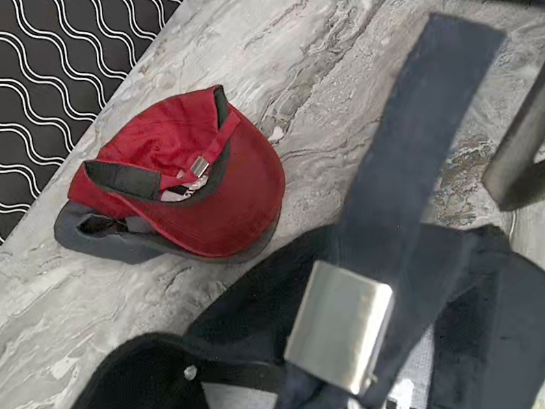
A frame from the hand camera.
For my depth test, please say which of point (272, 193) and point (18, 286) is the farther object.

Point (18, 286).

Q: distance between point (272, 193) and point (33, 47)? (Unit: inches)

15.4 inches.

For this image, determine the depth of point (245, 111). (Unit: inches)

23.9 inches.

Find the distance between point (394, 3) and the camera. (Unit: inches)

23.6 inches.

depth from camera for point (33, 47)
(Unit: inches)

24.7 inches.

